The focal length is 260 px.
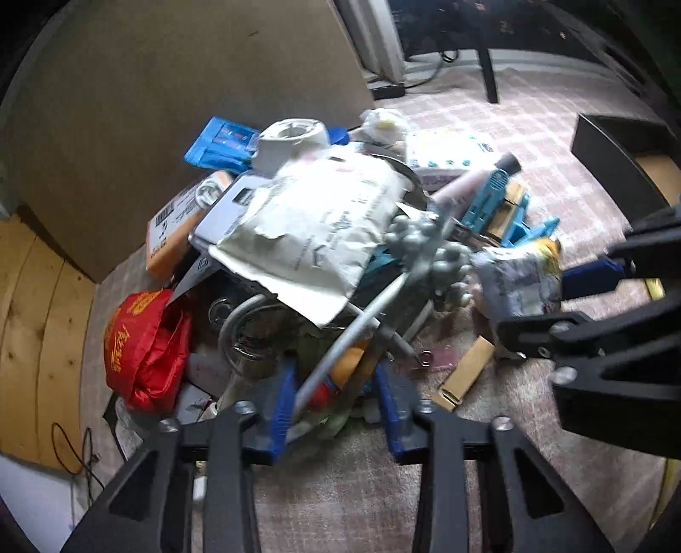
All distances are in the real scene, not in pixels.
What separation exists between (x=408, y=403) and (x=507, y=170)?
143 millimetres

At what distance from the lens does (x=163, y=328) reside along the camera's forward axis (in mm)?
164

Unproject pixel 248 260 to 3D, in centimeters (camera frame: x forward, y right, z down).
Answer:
(11.8, -4.1, -1.3)

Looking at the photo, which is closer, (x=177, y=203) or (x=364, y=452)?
(x=364, y=452)

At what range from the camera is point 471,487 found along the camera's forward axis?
91mm

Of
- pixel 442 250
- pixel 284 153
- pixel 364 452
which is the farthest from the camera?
pixel 284 153

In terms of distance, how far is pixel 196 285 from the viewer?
0.165m

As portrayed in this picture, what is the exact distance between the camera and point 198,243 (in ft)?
0.472

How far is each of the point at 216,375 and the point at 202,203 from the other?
0.130 m

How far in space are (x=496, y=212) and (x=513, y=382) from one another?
0.103 meters

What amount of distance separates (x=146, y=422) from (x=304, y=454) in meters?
0.140

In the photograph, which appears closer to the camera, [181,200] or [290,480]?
[290,480]

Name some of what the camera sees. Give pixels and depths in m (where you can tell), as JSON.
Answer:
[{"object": "cardboard box", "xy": [608, 159]}, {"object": "grey massage roller", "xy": [426, 247], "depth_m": 0.097}, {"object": "red pouch", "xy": [145, 349], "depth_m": 0.146}]

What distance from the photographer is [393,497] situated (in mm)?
103

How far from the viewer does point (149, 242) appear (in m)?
0.207

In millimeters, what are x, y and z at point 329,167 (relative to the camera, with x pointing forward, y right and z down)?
(124, -3, -62)

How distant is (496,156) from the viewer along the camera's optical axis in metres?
0.140

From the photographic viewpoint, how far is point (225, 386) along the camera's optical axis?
0.515 feet
